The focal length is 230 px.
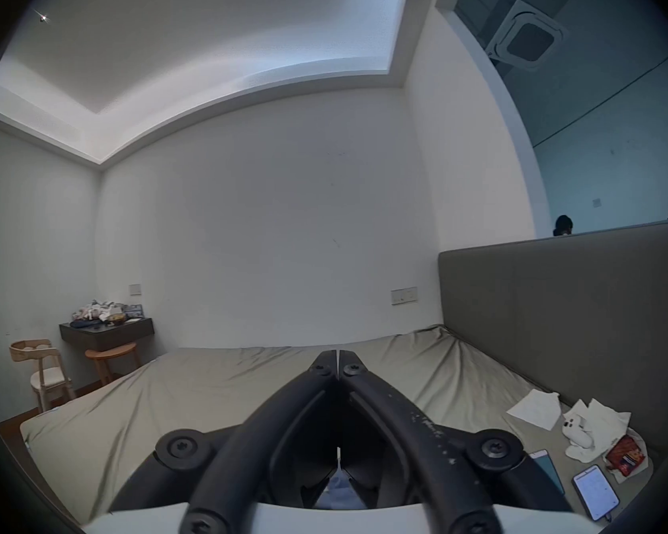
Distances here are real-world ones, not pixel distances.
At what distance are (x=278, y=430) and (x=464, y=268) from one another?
1141 mm

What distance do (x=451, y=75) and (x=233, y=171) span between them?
4.951 ft

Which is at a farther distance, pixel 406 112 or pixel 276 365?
pixel 406 112

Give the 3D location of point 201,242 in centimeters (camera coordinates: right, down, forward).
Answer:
(-96.2, -16.9, 145.5)

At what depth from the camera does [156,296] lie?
1.479 m

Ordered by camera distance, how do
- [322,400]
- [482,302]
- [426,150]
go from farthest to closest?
[426,150] → [482,302] → [322,400]

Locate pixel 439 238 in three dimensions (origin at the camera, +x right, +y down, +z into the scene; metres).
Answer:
(0.698, -0.181, 1.386)

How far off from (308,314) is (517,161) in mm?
1363

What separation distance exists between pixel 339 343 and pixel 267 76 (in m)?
2.114

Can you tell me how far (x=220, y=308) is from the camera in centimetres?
145.4

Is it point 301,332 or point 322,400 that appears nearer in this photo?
point 322,400

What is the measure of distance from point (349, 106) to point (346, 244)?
1.057 m

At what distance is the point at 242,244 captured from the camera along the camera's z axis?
1.442m

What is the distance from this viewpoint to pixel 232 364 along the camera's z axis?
1.170 metres

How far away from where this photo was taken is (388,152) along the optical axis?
139.5 centimetres

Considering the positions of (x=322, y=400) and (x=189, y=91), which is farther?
(x=189, y=91)

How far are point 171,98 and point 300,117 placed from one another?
141.0 centimetres

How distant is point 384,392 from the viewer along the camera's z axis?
72mm

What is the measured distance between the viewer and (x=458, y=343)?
1.042 meters

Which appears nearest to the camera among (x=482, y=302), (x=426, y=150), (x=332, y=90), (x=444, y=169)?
(x=482, y=302)

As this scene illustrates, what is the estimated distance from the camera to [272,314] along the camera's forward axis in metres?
1.439

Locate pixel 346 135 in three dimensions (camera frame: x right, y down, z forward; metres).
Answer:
(0.082, -0.920, 1.407)

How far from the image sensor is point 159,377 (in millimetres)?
935
